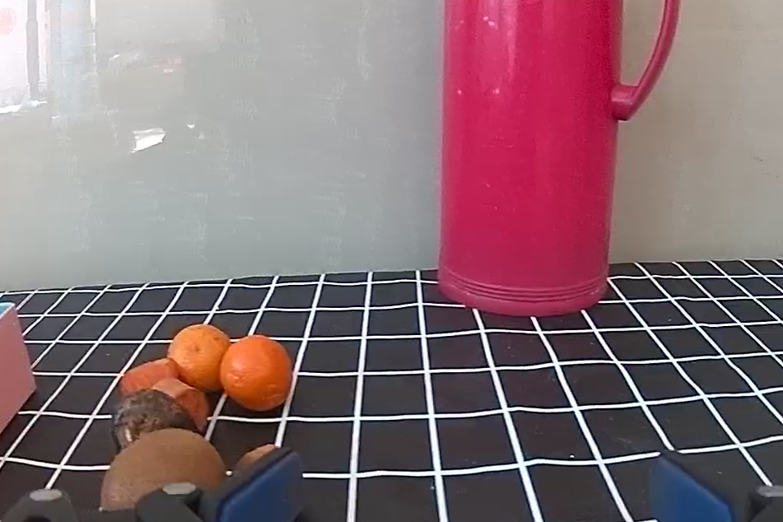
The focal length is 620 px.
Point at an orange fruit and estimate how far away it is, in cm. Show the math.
Pixel: (256, 364)
Endpoints: (255, 335), (255, 410)
Span in pixels = 410 - 335 = 75 px
True span ~ 3.8 cm
Depth = focal length * true span / span in pixels = 620 * 3.8 / 75 = 31.4 cm
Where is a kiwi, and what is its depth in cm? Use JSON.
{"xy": [160, 457], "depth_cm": 20.3}
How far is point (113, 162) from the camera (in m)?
0.460
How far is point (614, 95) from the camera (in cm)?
39.3
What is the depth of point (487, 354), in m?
0.377
